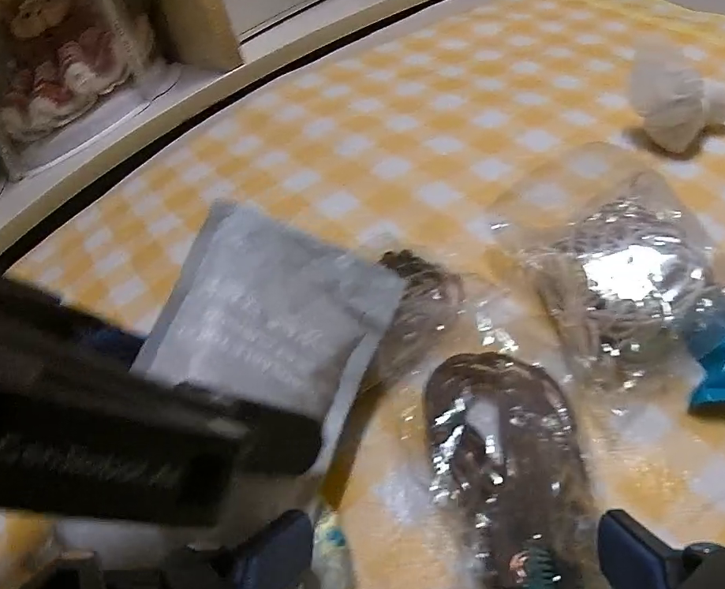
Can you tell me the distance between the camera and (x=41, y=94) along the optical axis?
44.9 cm

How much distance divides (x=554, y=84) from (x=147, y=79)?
0.35 meters

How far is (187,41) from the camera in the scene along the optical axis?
19.88 inches

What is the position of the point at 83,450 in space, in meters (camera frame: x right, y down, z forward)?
(-0.043, 0.022, 0.080)

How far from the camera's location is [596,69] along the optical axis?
397 millimetres

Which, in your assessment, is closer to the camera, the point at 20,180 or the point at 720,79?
the point at 720,79

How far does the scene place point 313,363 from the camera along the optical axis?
186 mm

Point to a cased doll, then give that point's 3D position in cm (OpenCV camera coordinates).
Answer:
(44, 38), at (-31.0, -25.0, 46.4)

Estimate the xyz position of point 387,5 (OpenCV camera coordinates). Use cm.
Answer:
(1.4, -28.3, 52.7)

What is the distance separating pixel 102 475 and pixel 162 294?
0.23 metres

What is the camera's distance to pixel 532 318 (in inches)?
9.47

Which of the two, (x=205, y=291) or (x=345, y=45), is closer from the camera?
(x=205, y=291)

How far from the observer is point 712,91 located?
302 mm

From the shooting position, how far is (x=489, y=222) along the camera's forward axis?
289 millimetres

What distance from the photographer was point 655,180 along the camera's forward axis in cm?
24.0

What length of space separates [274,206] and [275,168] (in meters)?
0.04

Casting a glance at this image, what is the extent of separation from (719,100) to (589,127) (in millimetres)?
87

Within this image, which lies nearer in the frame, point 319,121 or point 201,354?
point 201,354
